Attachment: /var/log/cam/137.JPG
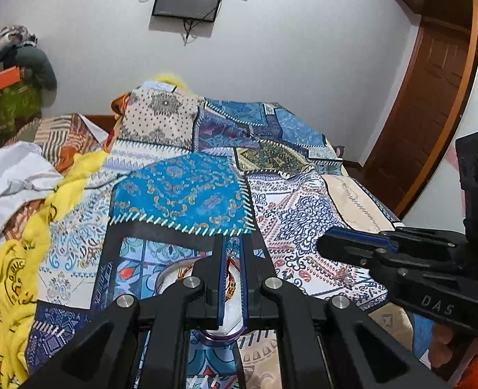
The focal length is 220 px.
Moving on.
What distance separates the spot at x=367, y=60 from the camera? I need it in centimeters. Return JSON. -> {"estimate_cm": 141.9}
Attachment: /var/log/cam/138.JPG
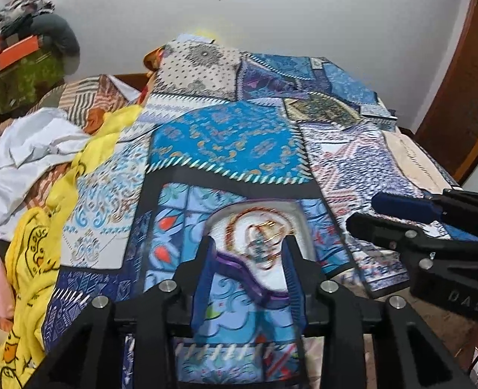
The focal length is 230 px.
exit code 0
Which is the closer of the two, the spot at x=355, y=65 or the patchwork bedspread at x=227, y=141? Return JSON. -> {"estimate": "patchwork bedspread at x=227, y=141"}
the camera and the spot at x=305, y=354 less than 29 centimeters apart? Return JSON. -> {"estimate": true}
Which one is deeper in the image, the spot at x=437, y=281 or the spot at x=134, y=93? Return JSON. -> {"estimate": "spot at x=134, y=93"}
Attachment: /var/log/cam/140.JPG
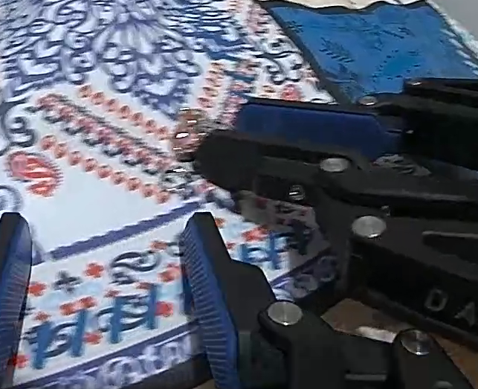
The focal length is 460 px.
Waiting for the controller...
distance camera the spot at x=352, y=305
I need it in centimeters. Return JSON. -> {"estimate_cm": 12.9}
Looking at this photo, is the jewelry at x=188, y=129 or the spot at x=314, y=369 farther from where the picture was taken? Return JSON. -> {"estimate": "jewelry at x=188, y=129"}
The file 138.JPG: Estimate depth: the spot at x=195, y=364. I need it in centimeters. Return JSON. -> {"estimate_cm": 13.6}
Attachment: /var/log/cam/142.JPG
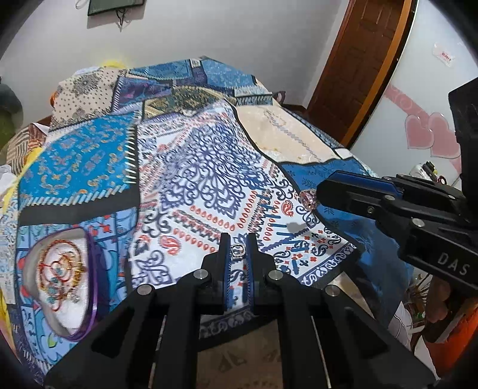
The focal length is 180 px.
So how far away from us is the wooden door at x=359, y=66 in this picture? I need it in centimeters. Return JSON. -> {"estimate_cm": 118.5}
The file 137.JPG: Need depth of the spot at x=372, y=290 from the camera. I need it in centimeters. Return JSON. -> {"estimate_cm": 21.9}
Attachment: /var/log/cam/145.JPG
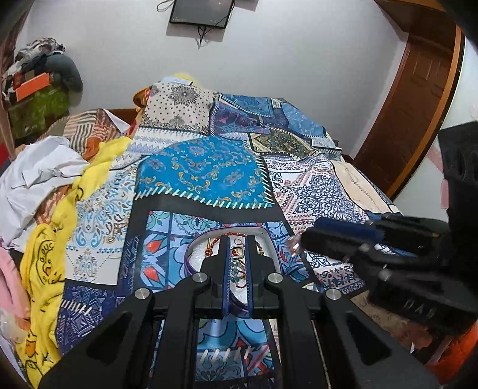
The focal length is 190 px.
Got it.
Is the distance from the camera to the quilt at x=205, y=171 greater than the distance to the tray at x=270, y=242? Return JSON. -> {"estimate": true}
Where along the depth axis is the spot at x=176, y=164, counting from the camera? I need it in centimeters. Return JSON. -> {"estimate_cm": 29.4}
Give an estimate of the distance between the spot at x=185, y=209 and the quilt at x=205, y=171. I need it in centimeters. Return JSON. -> {"estimate_cm": 9.9}
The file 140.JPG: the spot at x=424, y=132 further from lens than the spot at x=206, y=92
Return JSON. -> {"estimate": false}
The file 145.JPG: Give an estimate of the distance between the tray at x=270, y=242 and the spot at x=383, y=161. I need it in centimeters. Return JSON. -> {"estimate_cm": 209.4}
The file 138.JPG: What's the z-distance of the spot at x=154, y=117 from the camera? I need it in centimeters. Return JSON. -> {"estimate_cm": 49.1}
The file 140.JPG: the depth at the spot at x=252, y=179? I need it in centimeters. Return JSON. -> {"estimate_cm": 13.6}
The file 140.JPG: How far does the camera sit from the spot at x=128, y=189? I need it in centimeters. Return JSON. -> {"estimate_cm": 14.1}
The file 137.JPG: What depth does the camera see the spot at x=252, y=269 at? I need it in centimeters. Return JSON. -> {"estimate_cm": 8.9}
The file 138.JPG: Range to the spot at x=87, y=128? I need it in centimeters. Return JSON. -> {"estimate_cm": 66.6}
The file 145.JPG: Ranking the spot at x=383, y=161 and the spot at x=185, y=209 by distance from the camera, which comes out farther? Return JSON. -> {"estimate": "spot at x=383, y=161"}
